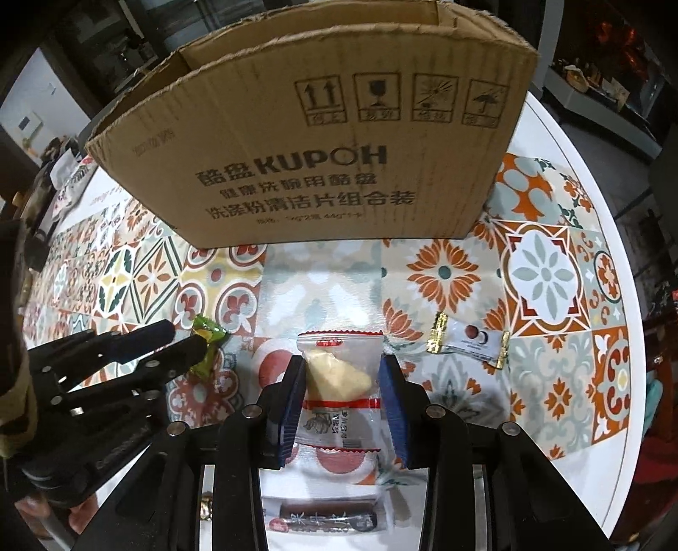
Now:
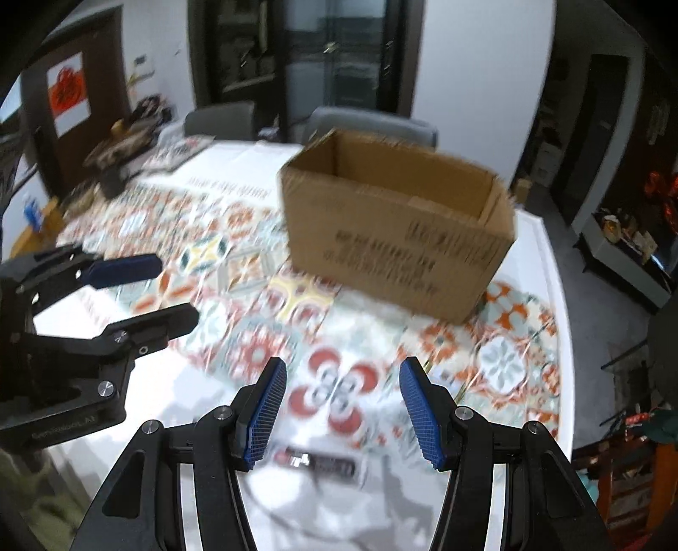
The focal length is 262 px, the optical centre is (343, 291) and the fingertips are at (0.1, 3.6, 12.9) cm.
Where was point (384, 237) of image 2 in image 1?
[269, 145]
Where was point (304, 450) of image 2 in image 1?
[304, 506]
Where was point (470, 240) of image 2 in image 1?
[446, 70]
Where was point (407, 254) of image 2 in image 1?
[327, 154]
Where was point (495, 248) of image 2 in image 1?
[505, 76]
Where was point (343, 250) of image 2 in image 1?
[227, 196]
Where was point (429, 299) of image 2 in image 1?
[405, 213]
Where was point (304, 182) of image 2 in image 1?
[104, 137]
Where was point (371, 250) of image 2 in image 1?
[263, 176]
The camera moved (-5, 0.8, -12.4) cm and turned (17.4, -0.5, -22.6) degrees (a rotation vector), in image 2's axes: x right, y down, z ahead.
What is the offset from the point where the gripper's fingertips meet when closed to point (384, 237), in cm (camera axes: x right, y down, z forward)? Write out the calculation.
Match in image 1: (269, 145)
Lens distortion: noticeable, but triangulation still works here
Corrected for the turn = (269, 145) rotated by (-17.4, 0.5, 22.6) degrees = (320, 221)
Shift in x = 320 - 384 = -64 px
Pixels from centre = 320 - 343 = -23 px
Depth = (focal length × move right - pixels from centre × move ahead) / shift = (262 × (-5) - (-23) × (-12.4)) / (-64) = (-1310 - 285.2) / (-64) = -1595.2 / (-64) = 24.9 cm
Right of the camera ≈ 4.1 cm
Down from the camera ≈ -5.3 cm
Offset = (right, down, depth) - fingertips = (4.1, -5.3, 24.9) - (0.1, 3.6, 12.9) = (4.0, -8.9, 12.0) cm
Between the fingers? no
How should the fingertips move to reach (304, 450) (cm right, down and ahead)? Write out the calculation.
Match in image 1: (304, 506)
Lens distortion: too large to triangulate
Estimated depth ≈ 21.4 cm
Right of the camera ≈ -3.6 cm
Down from the camera ≈ 15.1 cm
Offset = (right, down, depth) - fingertips = (-3.6, 15.1, 21.4) - (0.1, 3.6, 12.9) = (-3.7, 11.5, 8.5) cm
Between the fingers? no
